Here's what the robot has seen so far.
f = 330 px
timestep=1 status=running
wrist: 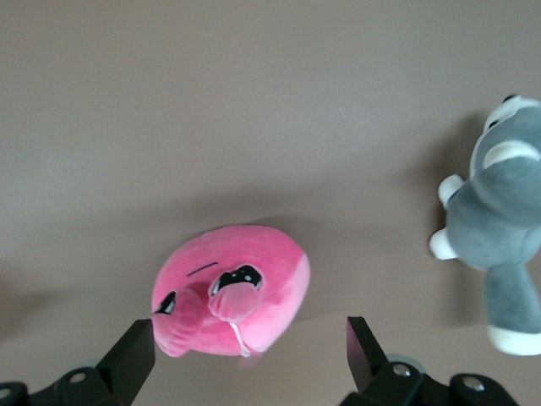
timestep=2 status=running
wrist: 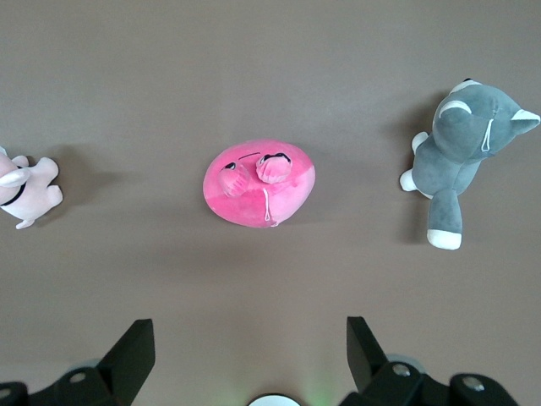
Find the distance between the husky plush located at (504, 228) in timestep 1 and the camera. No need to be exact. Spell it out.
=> Thirty-four centimetres.
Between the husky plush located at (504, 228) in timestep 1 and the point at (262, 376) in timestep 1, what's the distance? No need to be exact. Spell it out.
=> Thirty-seven centimetres.
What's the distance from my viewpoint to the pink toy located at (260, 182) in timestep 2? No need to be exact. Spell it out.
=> Forty-eight centimetres.
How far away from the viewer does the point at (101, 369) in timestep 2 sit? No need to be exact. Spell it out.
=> Eleven centimetres.
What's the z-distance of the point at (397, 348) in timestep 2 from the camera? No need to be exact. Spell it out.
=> Sixty-nine centimetres.
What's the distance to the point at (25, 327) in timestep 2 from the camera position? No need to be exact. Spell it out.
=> Seventy centimetres.
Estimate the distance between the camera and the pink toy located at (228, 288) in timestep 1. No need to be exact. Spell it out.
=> Twenty-eight centimetres.
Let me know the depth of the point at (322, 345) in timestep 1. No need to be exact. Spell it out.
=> Forty-seven centimetres.
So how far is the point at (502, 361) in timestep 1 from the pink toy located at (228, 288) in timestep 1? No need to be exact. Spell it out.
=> Forty-four centimetres.
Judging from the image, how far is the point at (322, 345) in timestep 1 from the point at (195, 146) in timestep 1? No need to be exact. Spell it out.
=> Thirty-three centimetres.
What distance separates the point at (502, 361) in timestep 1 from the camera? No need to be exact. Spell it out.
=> Forty-seven centimetres.
